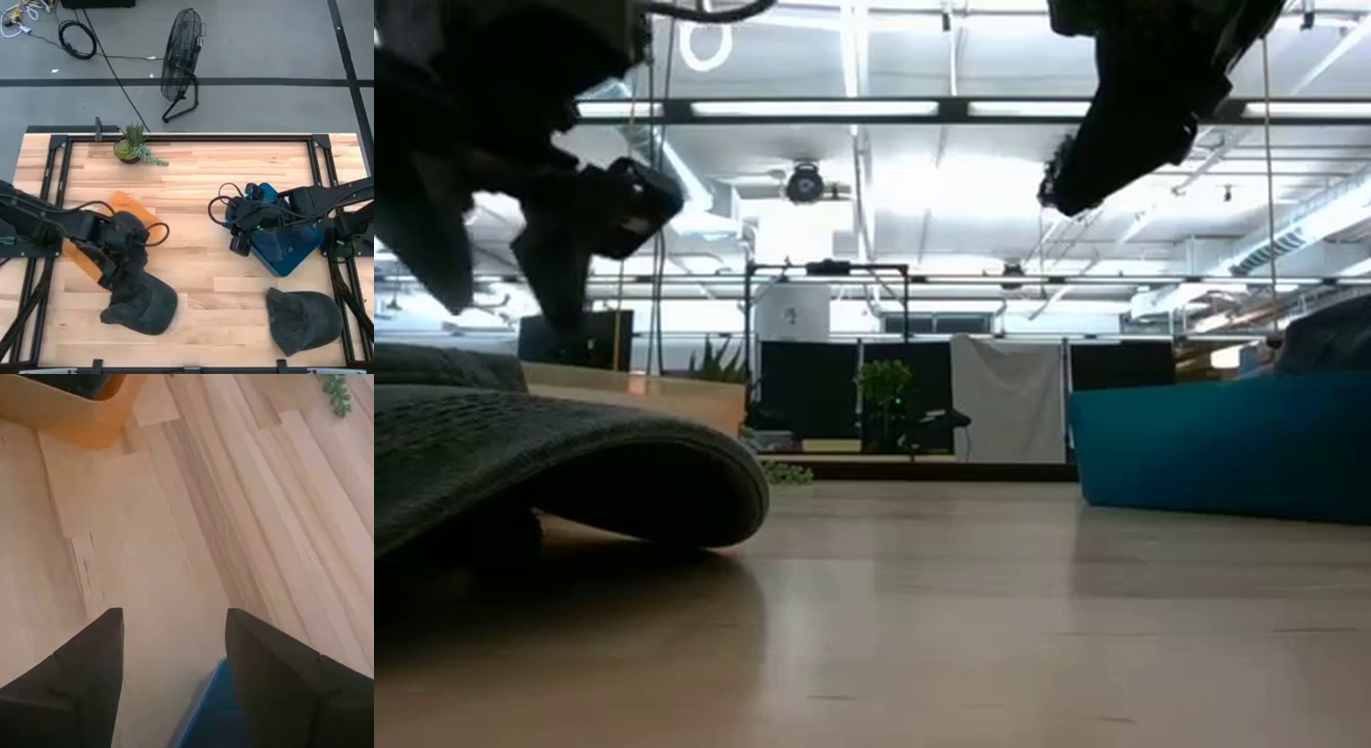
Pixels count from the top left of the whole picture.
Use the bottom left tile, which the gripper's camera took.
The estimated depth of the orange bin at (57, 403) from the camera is 284 millimeters.
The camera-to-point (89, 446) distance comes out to 323 millimeters.
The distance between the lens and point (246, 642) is 92 millimeters.
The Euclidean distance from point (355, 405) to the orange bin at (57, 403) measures 300 millimeters.
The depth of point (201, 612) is 292 millimeters.
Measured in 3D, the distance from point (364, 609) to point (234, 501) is 140 millimeters.
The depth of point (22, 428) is 321 millimeters.
